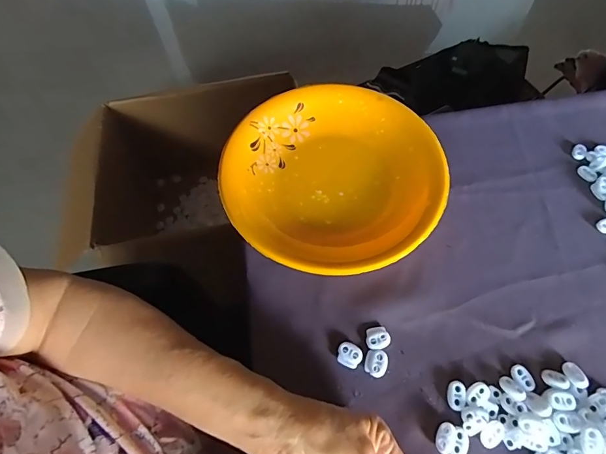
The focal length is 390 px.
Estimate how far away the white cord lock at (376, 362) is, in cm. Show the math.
Edge pixels: (376, 349), (376, 378)
Actual span ≈ 2.6 cm
Span in the image = 378 - 349 = 29 px
Distance from the camera = focal length * actual span / span in the image = 390 * 2.6 / 29 = 35.0 cm
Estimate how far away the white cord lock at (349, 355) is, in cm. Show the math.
Edge pixels: (349, 342), (350, 369)
Actual span ≈ 2.5 cm
Span in the image = sqrt((350 - 349)^2 + (369 - 342)^2) = 27 px
Distance from the camera = focal length * actual span / span in the image = 390 * 2.5 / 27 = 36.1 cm
